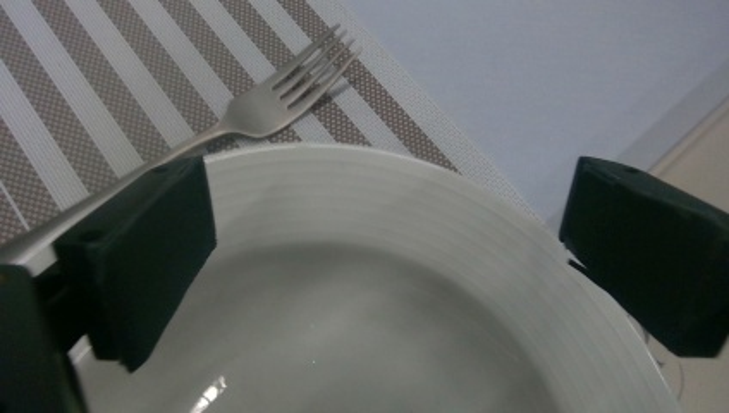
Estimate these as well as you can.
Q: I'm trying to figure out how much farther back the fork at column 284, row 81 is than the plate at column 413, row 284. Any idea? In inches, please. Format: JSON
A: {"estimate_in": 1.5}
Q: How far are the plate at column 413, row 284 and the fork at column 284, row 81 from each other? In inches, please. Format: JSON
A: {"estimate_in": 4.1}
Q: Does the spot at pixel column 339, row 186 or the spot at pixel column 128, row 104 sit farther from the camera? Format: JSON
A: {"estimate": "spot at pixel column 128, row 104"}
Q: Camera distance of the spot at pixel column 590, row 319? In inches, please. Format: JSON
A: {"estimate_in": 4.5}
